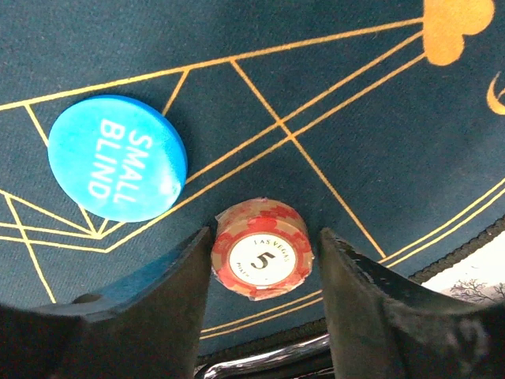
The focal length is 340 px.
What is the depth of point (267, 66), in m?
0.12
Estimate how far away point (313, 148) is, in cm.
13.0
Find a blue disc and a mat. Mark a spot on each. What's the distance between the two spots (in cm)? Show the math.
Blue disc: pixel (116, 158), depth ≈ 12.5 cm
Mat: pixel (369, 118), depth ≈ 12.5 cm
Difference in the image plane ≈ 9.4 cm
Depth difference = 12.5 − 12.5 = 0.0 cm
Total distance = √(difference in the image plane² + depth difference²) = √(9.4² + 0.0²) = 9.4 cm
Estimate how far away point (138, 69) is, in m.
0.12
